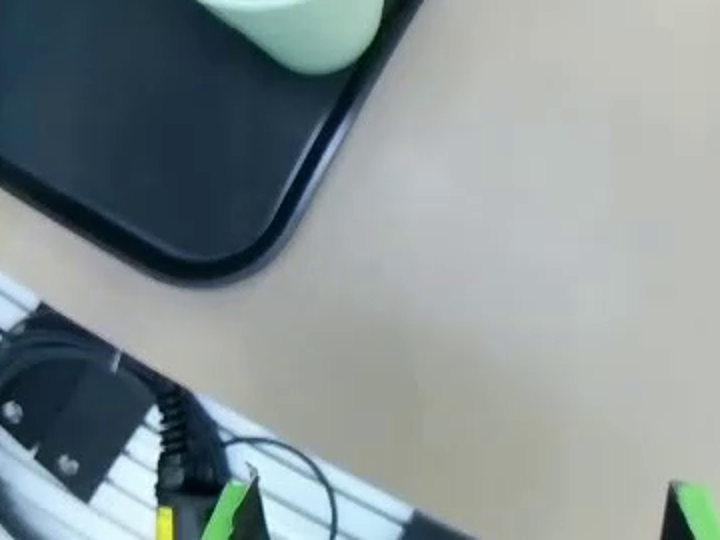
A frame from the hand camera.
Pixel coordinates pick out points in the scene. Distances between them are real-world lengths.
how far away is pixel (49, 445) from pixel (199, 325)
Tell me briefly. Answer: I get 24.2cm.
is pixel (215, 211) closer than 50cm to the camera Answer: Yes.
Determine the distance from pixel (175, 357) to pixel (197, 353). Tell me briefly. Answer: Best guess: 1.3cm.
